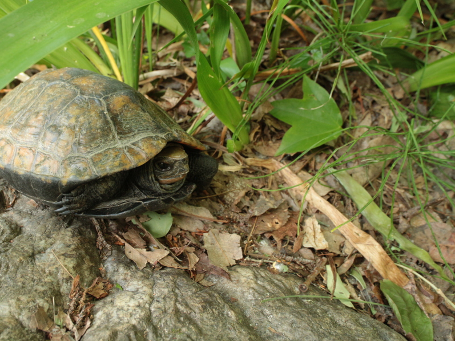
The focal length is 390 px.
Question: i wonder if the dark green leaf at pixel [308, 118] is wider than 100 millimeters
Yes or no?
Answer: no

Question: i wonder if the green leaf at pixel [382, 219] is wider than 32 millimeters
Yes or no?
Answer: no

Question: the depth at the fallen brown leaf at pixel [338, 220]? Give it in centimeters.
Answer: 27.3 centimeters

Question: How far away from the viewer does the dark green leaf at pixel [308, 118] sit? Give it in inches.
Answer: 11.7 inches

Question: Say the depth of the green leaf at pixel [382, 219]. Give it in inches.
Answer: 10.7 inches

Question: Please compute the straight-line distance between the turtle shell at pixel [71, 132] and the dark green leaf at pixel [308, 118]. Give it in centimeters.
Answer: 17.8 centimeters

